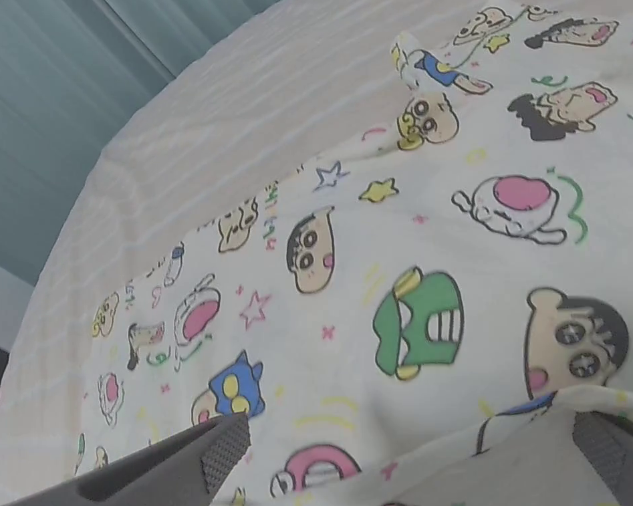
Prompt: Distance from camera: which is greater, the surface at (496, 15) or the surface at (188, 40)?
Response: the surface at (188, 40)

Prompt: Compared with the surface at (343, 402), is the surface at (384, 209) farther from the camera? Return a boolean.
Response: true

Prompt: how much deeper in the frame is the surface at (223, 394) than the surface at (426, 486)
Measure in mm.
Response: 104 mm

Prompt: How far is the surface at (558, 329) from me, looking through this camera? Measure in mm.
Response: 104 mm

